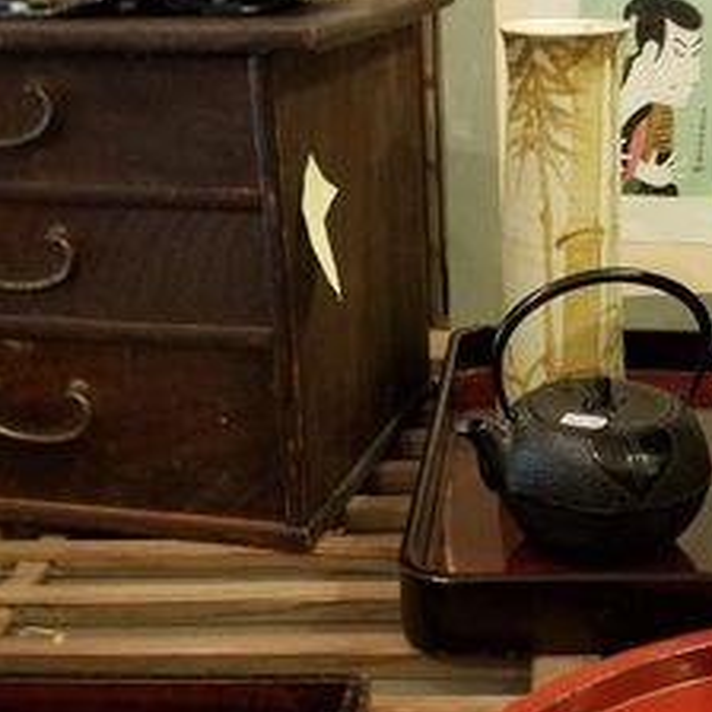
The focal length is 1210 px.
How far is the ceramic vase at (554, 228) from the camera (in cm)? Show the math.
Edge pixels: (561, 18), (561, 376)
Real span: about 33.1 cm
Span in the image = 376 - 18 = 358 px
Distance = focal length * real span / span in the image = 1210 * 33.1 / 358 = 111.9 cm
